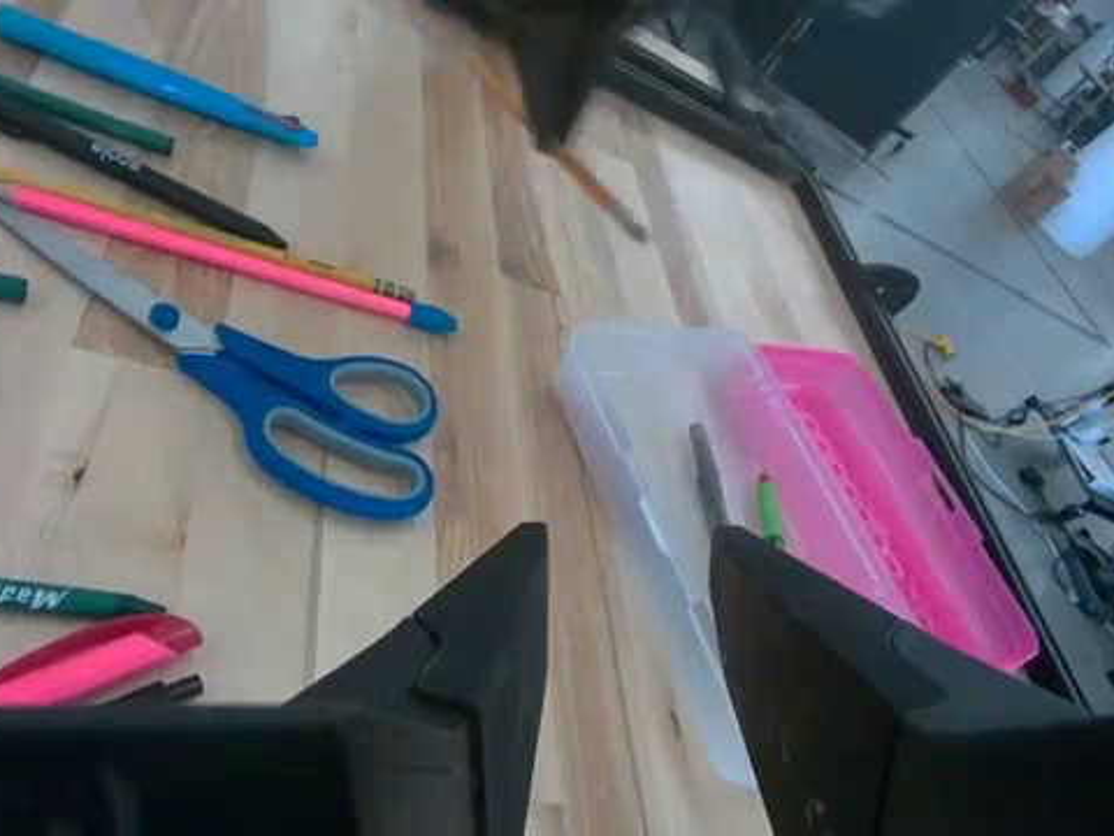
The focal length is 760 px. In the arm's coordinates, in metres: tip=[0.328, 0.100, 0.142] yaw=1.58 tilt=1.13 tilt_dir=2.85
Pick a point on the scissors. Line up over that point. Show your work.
Scissors: pixel (277, 386)
Going straight down, the gripper lands at: (295, 791)
Error right in the image ≈ -0.038 m
Error up in the image ≈ 0.134 m
Image right, in the arm's axes = (cos(yaw), sin(yaw)) = (cos(1.58), sin(1.58)) = (-0.009, 1.000)
Image up, in the arm's axes = (-sin(yaw), cos(yaw)) = (-1.000, -0.009)
Move = error right × image right + error up × image up = -0.038 × (-0.009, 1.000) + 0.134 × (-1.000, -0.009) = (-0.134, -0.039) m
Target = tip + move = (0.328, 0.100) + (-0.134, -0.039) = (0.194, 0.061) m
Length of the move = √((-0.134)² + (-0.039)²) = 0.140 m
Already lined up (within 0.02 m)? 0.140 ≥ 0.02, so no
